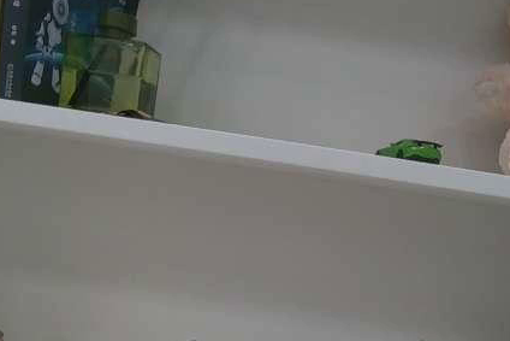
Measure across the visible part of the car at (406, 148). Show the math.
Actual span ≈ 5.1 cm
Endpoints: (386, 145), (442, 154)
Span in the image = sqrt((442 - 386)^2 + (154 - 145)^2) = 57 px
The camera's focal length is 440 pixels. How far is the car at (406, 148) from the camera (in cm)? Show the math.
Depth = focal length * actual span / span in the image = 440 * 5.1 / 57 = 39.4 cm
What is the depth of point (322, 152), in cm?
34.7
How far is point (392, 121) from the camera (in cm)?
54.0
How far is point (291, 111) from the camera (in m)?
0.54
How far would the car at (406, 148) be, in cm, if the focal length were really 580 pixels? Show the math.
Depth = focal length * actual span / span in the image = 580 * 5.1 / 57 = 51.9 cm
